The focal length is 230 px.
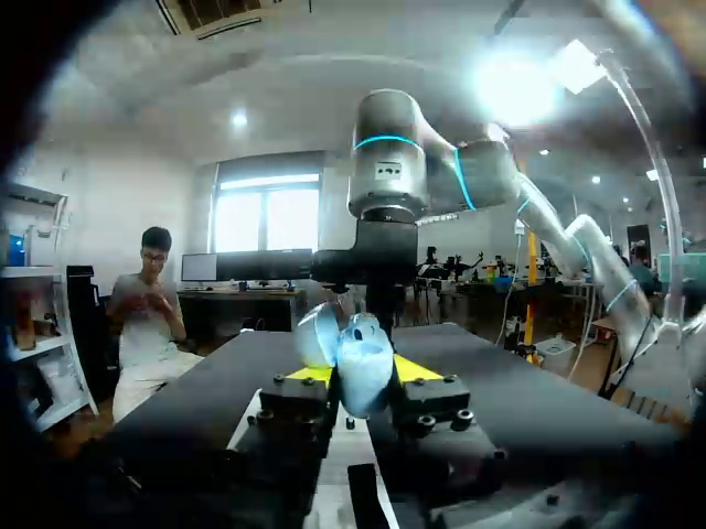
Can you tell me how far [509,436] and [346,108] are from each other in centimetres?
255.6

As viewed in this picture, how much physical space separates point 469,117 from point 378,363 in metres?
2.805

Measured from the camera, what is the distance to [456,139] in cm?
246.3

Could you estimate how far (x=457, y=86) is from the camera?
1.515 meters

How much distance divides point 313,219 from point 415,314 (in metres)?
1.663

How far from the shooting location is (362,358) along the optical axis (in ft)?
0.312

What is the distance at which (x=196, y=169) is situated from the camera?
2469 millimetres

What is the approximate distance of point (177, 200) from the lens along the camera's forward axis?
216.8cm

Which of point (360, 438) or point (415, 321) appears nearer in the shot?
point (360, 438)

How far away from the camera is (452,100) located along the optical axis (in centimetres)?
174.0

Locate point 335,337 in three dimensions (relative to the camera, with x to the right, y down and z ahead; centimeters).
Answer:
(-1.3, 3.3, 10.9)

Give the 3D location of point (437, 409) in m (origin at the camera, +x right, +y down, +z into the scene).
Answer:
(0.027, 0.051, 0.070)

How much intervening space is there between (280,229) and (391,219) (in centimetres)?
280.6

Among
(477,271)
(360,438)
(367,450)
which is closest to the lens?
(367,450)

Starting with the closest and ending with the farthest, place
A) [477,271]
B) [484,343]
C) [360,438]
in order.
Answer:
[360,438]
[484,343]
[477,271]

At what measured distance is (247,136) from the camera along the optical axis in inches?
83.98

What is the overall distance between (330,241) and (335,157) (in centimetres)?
113.5

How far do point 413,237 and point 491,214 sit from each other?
3.182m

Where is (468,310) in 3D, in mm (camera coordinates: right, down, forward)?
(710, 276, 1445)

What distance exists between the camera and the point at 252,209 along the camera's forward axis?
2.754 meters

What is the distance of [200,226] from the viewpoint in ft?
8.332

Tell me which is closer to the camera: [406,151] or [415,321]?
[406,151]

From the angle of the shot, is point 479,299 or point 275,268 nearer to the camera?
point 479,299
